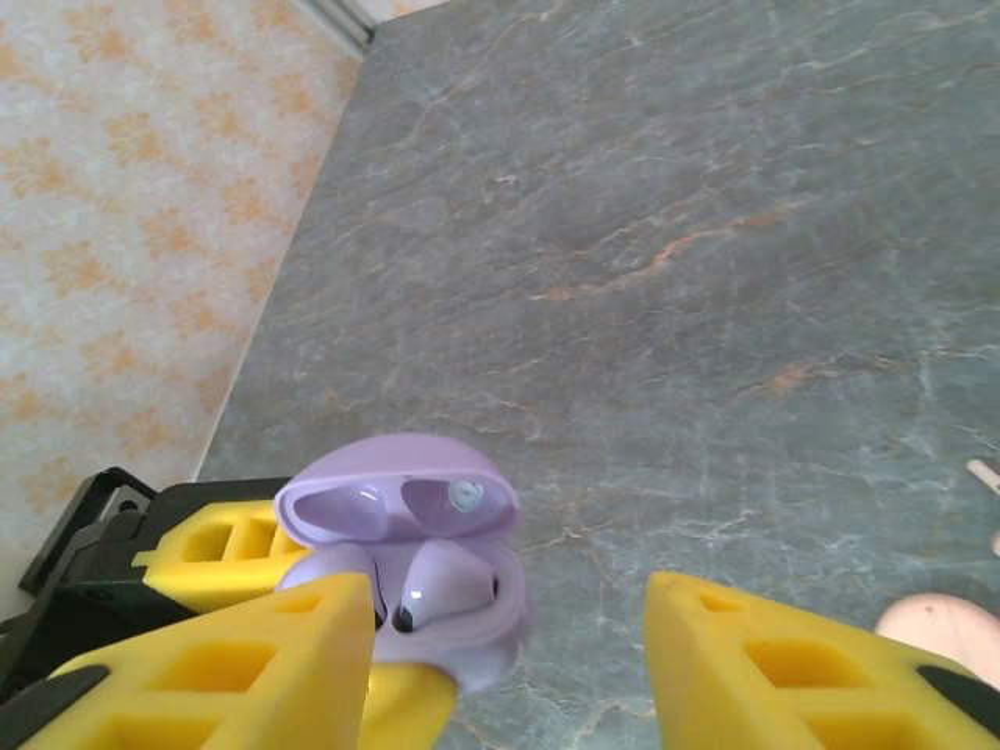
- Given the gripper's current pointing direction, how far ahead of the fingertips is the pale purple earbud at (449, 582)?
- 10 millimetres
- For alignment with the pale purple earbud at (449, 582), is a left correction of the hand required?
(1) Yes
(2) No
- 1
